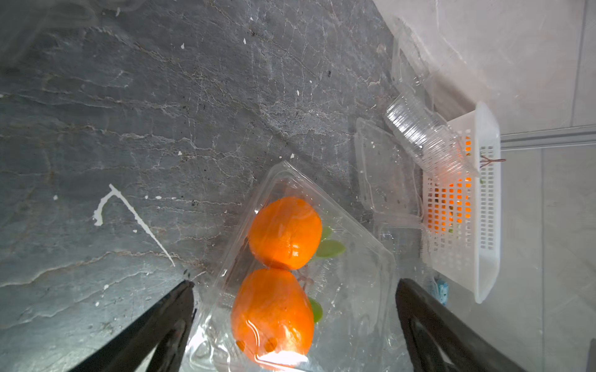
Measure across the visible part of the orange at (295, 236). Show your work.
True span ≈ 5.6 cm
Edge pixels: (254, 218), (318, 246)
Apparent span = √((318 − 254)² + (246 − 218)²) = 70 px
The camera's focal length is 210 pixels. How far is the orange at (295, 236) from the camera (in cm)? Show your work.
Depth = focal length × true span ÷ apparent span = 210 × 5.6 ÷ 70 = 16.8 cm
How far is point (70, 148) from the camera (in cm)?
12.6
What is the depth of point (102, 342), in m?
0.13
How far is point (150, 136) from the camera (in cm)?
15.1
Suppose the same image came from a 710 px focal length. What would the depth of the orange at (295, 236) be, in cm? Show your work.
Depth = focal length × true span ÷ apparent span = 710 × 5.6 ÷ 70 = 56.8 cm
